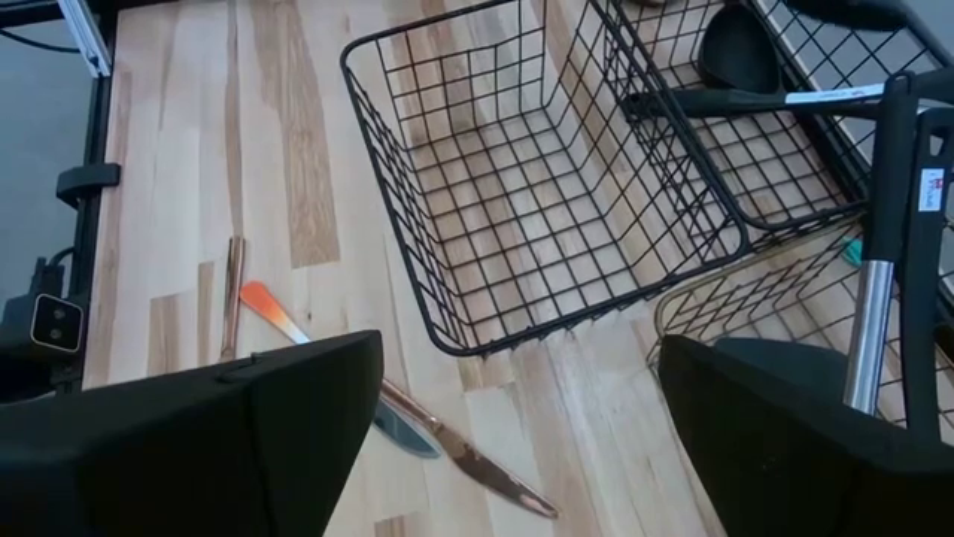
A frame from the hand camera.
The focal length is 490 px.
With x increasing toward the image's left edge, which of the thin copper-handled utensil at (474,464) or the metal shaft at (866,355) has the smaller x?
the metal shaft
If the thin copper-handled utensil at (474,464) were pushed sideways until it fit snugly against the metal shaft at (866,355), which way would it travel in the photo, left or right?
right
